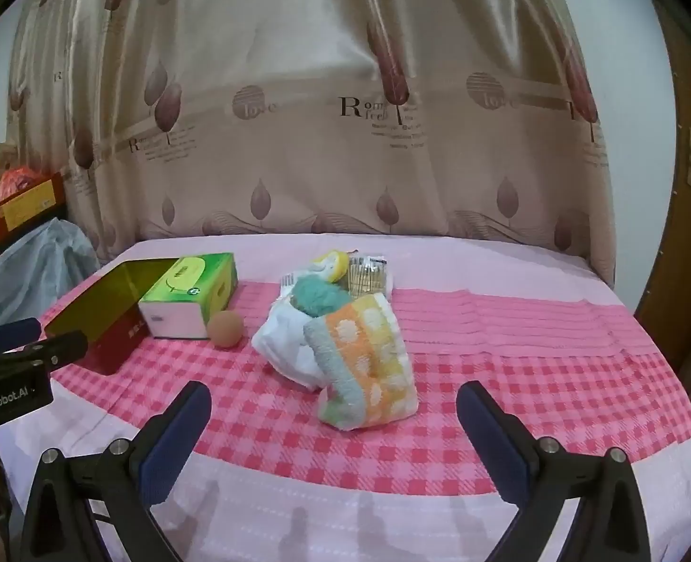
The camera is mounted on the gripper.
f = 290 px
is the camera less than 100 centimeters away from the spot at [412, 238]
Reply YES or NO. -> YES.
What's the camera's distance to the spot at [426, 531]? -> Approximately 14.2 centimeters.
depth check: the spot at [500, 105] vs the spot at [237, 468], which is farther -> The spot at [500, 105].
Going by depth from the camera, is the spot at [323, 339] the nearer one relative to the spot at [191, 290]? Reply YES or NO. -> YES.
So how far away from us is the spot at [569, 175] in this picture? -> Approximately 44.9 centimeters.
